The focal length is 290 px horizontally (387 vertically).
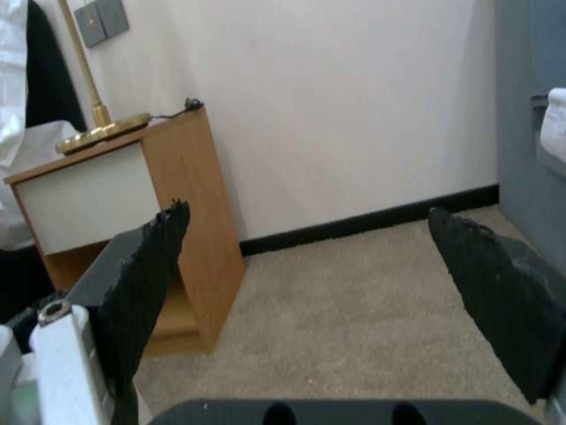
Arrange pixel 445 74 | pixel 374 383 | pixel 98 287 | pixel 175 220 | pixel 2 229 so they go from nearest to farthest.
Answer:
pixel 98 287 < pixel 175 220 < pixel 374 383 < pixel 2 229 < pixel 445 74

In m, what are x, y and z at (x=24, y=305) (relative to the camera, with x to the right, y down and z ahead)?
(-0.712, 0.188, 0.788)

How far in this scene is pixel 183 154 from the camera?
74.5 cm

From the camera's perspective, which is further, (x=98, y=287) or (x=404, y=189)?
(x=404, y=189)

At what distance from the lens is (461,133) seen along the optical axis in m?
0.856

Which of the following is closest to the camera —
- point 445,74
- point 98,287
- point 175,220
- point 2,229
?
point 98,287

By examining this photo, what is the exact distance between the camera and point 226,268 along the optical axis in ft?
2.905

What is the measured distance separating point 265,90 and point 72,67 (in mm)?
704

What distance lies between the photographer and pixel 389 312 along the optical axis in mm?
680

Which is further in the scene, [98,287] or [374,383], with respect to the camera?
[374,383]

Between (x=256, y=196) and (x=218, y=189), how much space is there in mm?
160

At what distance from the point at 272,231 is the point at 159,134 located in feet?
1.625

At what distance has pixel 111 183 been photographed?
0.644 meters

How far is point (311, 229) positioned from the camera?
1020mm

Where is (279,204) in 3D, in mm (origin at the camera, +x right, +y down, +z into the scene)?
(-12, -26, 1015)

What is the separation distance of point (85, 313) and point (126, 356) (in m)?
0.015

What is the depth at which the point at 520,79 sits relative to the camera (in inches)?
26.73

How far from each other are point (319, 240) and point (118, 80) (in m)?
0.824

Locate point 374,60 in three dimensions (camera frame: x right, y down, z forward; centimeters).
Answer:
(27.1, -34.2, 84.5)

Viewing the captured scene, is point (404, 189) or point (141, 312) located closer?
point (141, 312)

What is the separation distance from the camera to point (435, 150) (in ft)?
2.892

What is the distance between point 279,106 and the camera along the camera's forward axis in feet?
3.049

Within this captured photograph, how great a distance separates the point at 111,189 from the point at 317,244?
0.641 meters
